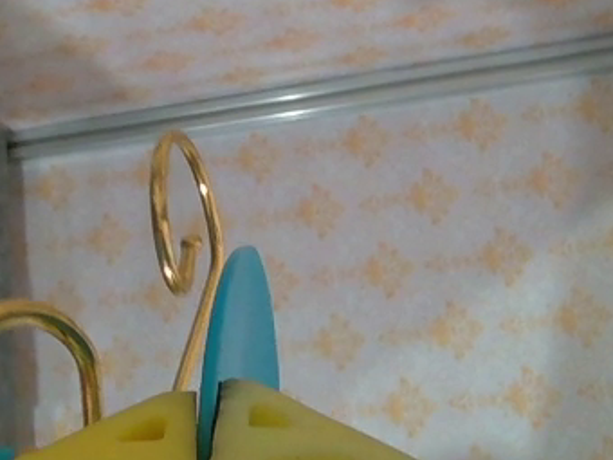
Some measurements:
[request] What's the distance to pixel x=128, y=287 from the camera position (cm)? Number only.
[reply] 80.9
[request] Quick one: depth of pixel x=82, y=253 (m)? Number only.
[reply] 0.818
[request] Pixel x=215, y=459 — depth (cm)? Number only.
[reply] 7.3
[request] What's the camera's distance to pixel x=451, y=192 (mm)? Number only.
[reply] 789
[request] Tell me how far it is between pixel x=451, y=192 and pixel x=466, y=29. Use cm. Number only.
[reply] 17.7
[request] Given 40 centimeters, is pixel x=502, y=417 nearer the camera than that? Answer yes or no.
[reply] No.
